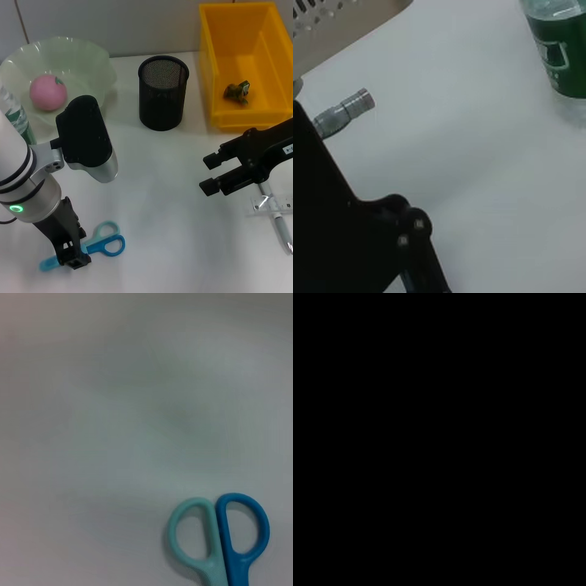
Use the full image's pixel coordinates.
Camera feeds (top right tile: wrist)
**Question:** What's the range from the camera to the spot at pixel (x=564, y=9)? Reply in plain English.
**Answer:** Maybe 0.404 meters.

**Question:** please estimate depth for the spot at pixel (x=496, y=219)
Reply in plain English.
**Answer:** It's roughly 0.438 meters from the lens.

**Question:** Say the depth of the spot at pixel (x=382, y=143). Reply in plain English.
**Answer:** 0.533 meters or so.

**Question:** Along the camera's optical axis, how much farther is the spot at pixel (x=565, y=50) than the spot at pixel (x=318, y=209)? Reply in plain English.
**Answer:** Something like 0.118 meters.

**Question:** Is the spot at pixel (x=358, y=22) more in the foreground than the spot at pixel (x=518, y=223)? (yes/no)
**Answer:** yes

**Question:** Tell me how far it is between the spot at pixel (x=565, y=50) and the spot at pixel (x=496, y=219). Reply in plain English.
**Answer:** Close to 0.099 meters.

